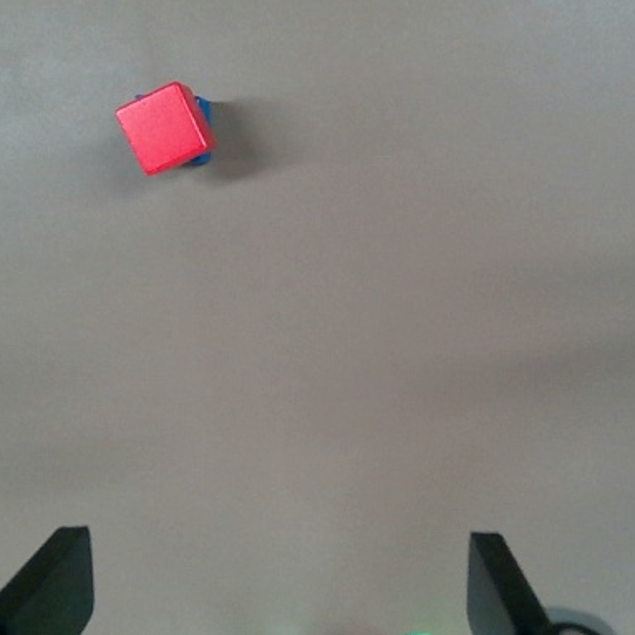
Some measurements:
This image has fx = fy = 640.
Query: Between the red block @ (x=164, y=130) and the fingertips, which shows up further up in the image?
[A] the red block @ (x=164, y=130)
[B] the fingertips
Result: A
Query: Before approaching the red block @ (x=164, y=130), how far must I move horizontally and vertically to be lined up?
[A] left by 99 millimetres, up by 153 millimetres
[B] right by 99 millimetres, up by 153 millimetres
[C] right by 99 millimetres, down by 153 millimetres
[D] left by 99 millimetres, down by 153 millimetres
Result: A
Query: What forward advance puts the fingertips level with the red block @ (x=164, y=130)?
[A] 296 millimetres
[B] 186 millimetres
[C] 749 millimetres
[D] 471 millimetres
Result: A
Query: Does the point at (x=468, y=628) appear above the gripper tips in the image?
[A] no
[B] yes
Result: A
